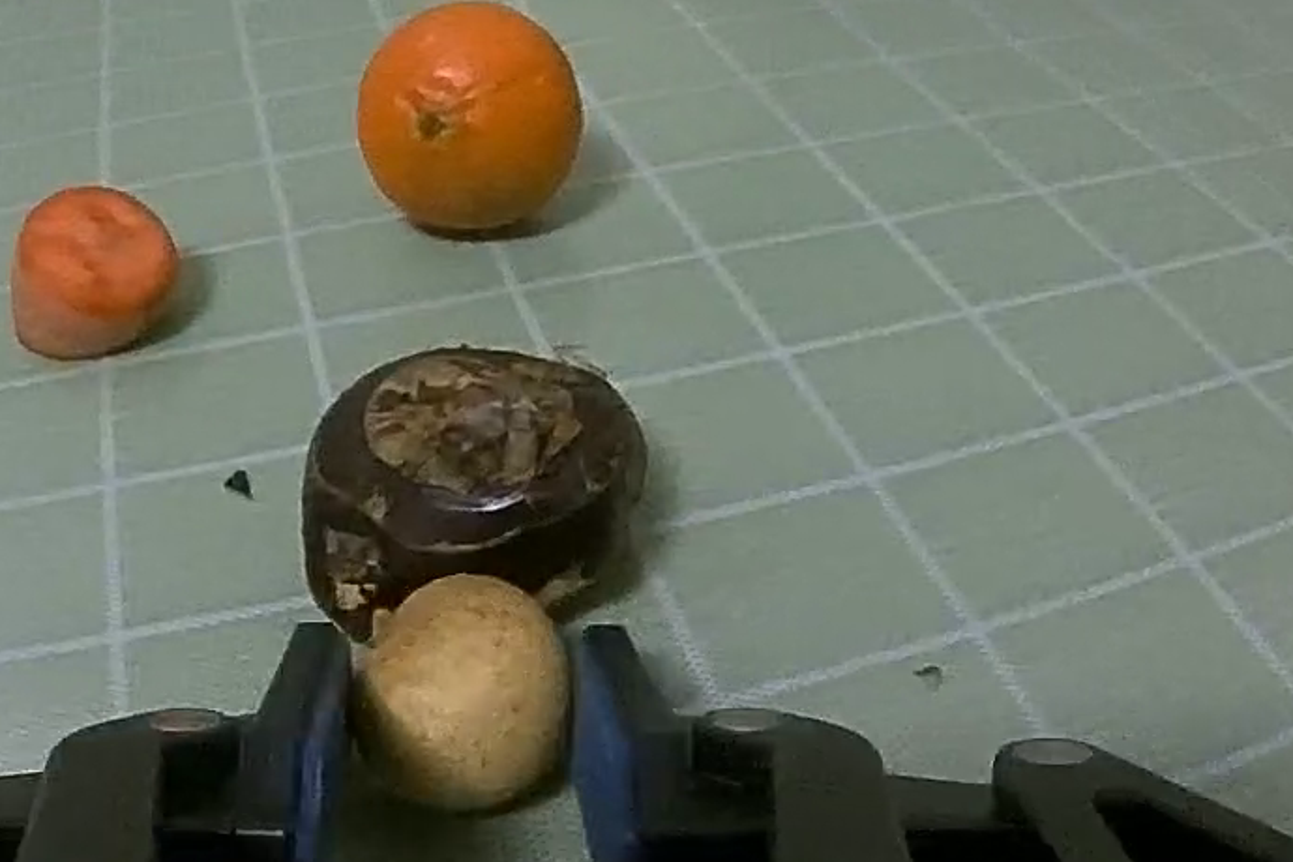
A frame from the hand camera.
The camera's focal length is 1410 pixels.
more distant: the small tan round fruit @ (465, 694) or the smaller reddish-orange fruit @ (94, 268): the smaller reddish-orange fruit
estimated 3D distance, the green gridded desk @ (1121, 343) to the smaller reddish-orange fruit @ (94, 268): 17.9 cm
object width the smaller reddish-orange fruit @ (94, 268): 3.0 cm
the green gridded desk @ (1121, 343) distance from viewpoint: 22.4 cm
